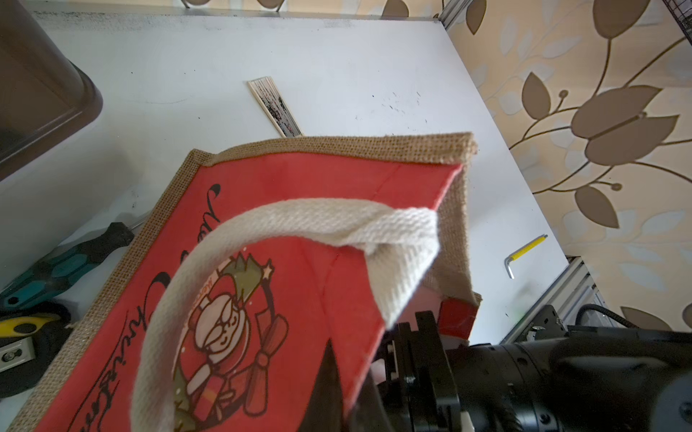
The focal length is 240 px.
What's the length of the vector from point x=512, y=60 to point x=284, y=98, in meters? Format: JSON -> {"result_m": 0.606}
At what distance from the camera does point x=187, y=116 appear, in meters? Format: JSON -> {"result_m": 0.341}
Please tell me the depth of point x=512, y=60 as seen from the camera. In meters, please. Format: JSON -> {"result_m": 0.623}
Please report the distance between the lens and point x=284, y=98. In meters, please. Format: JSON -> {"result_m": 0.411}
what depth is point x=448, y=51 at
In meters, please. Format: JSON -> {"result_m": 0.656}
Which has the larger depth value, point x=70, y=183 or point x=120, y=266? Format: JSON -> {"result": "point x=70, y=183"}
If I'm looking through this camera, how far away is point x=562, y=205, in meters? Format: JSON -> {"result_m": 0.627}
